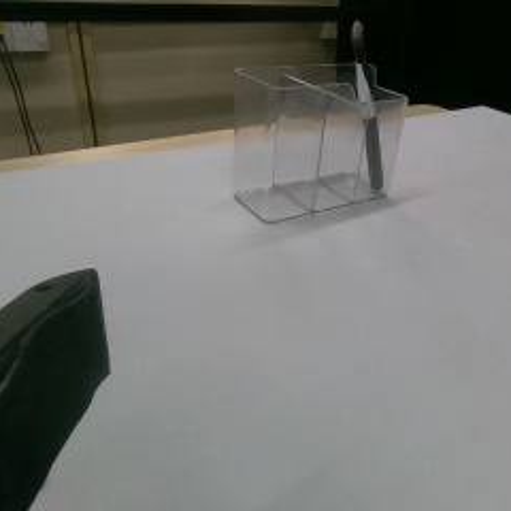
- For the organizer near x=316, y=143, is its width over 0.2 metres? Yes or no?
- No
